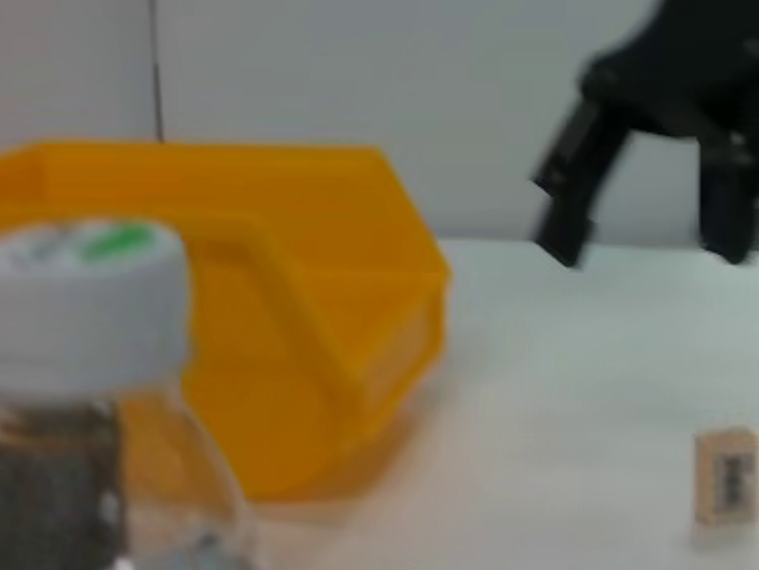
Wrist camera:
For the log: distance between the eraser at (723, 476) and the bottle cap at (73, 281)?
Answer:
The distance is about 33.1 cm.
Looking at this photo, what's the depth of the bottle cap?
Answer:
It's roughly 16.4 cm from the lens.
How much distance separates the camera from the eraser?
Answer:
Approximately 43.8 cm.
Do you know how wide the eraser is?
Answer:
The eraser: about 2.3 cm.
How much length does the eraser have?
Answer:
Looks like 3.7 cm.
